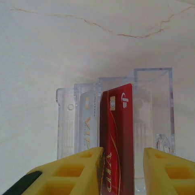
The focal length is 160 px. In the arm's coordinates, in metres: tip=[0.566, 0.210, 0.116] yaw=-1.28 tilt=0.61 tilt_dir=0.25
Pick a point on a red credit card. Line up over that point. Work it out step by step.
Red credit card: pixel (117, 134)
Going straight down, the gripper lands at: (123, 152)
Gap right in the image ≈ -0.004 m
Gap up in the image ≈ 0.010 m
Image right, in the arm's axes = (cos(yaw), sin(yaw)) = (cos(-1.28), sin(-1.28)) = (0.287, -0.958)
Image up, in the arm's axes = (-sin(yaw), cos(yaw)) = (0.958, 0.287)
Move = gap right × image right + gap up × image up = -0.004 × (0.287, -0.958) + 0.010 × (0.958, 0.287) = (0.008, 0.007) m
Target = tip + move = (0.566, 0.210) + (0.008, 0.007) = (0.574, 0.217) m
Length of the move = √(0.008² + 0.007²) = 0.011 m
Lined up already (within 0.02 m)? 0.011 < 0.02, so yes
